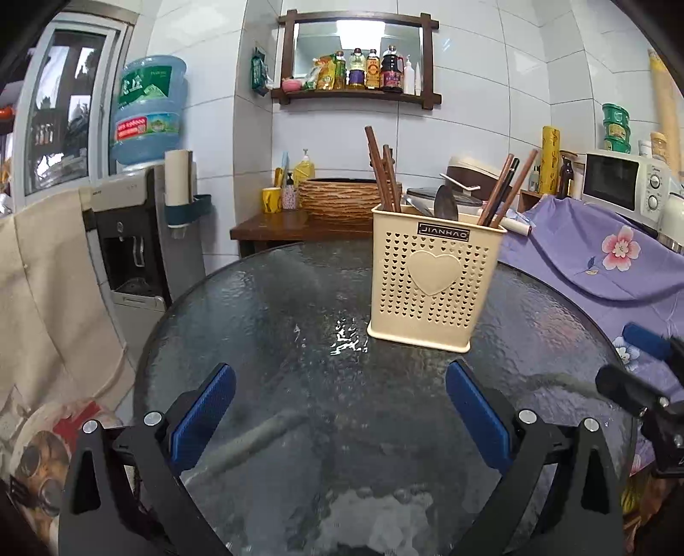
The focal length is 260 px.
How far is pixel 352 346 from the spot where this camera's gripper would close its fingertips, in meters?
0.181

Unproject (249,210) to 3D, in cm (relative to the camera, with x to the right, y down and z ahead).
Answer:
(-36.5, -30.7, 96.8)

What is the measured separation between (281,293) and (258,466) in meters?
0.295

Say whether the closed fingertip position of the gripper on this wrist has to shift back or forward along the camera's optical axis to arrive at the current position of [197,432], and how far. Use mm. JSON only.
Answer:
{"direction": "back", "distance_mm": 60}

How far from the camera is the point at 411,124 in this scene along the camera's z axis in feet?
3.319

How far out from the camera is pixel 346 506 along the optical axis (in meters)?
0.138

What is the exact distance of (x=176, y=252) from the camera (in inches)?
29.46

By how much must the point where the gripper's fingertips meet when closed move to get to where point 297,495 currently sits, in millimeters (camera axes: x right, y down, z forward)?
(-32, 116, 14)

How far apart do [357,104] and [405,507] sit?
51.69 inches

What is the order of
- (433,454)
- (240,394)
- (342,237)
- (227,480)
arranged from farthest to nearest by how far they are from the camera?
(342,237), (240,394), (433,454), (227,480)

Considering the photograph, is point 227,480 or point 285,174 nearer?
point 227,480

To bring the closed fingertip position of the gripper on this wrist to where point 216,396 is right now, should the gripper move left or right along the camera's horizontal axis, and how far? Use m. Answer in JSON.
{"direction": "left", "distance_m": 0.050}

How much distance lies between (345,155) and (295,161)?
0.238 m

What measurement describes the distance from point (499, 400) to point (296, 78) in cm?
138.1

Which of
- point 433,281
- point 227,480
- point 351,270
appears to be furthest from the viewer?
point 351,270

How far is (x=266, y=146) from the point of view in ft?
3.389

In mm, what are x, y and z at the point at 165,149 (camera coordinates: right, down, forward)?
(-583, -458, 632)

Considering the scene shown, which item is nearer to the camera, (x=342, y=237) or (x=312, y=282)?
(x=312, y=282)

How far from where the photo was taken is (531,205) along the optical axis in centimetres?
102.8

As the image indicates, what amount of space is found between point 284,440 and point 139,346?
0.986 metres

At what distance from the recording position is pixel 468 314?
0.270 metres

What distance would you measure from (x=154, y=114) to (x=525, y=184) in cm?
163.6

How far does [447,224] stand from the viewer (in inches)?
9.25

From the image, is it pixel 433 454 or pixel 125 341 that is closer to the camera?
pixel 433 454

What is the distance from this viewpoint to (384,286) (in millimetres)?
287

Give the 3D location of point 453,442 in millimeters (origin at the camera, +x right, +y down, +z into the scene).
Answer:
(97, 134, 184)

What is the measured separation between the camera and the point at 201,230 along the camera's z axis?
88.9cm
